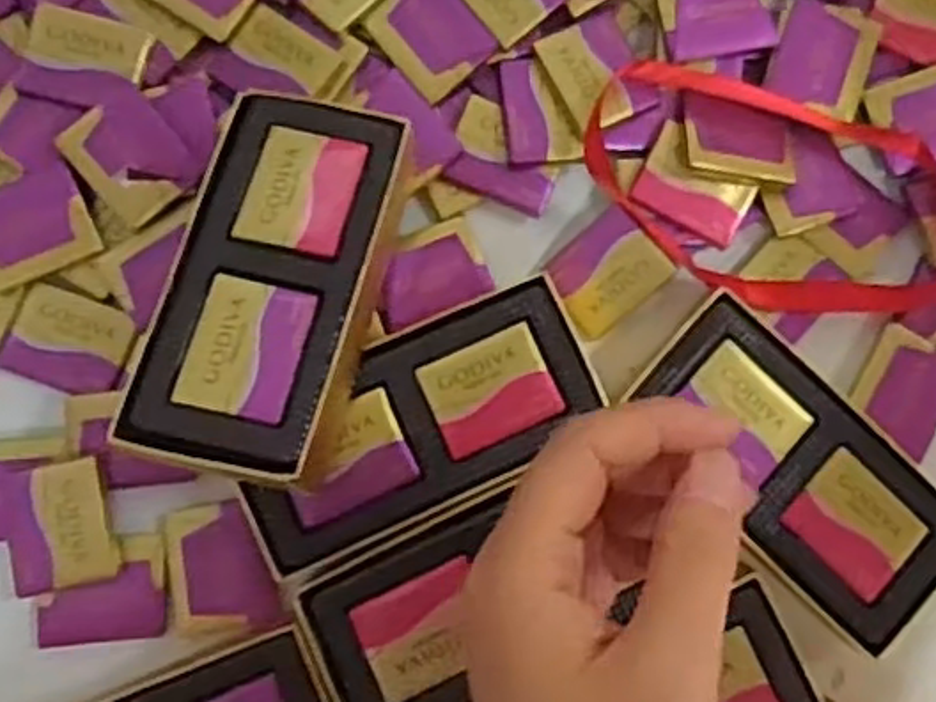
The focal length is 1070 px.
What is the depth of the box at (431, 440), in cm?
34.8
